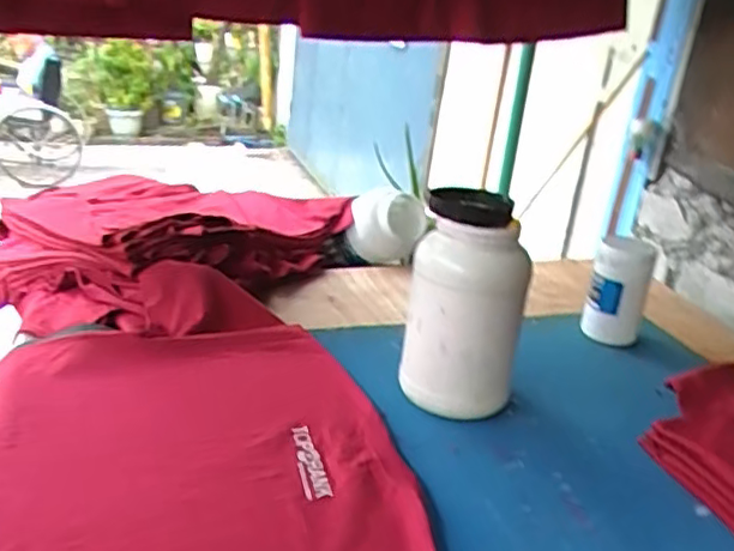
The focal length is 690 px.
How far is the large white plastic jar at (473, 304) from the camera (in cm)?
94.8
